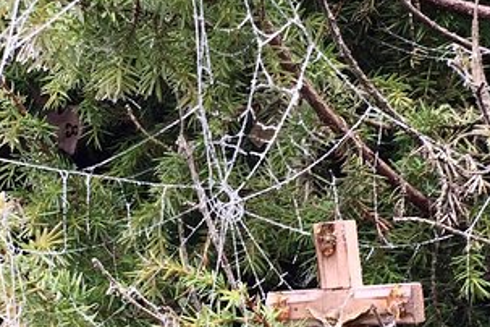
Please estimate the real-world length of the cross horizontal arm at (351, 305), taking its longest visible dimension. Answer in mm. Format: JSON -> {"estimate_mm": 88}
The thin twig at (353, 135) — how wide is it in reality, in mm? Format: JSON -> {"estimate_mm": 7}
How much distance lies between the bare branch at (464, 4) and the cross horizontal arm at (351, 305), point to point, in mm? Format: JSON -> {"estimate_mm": 242}
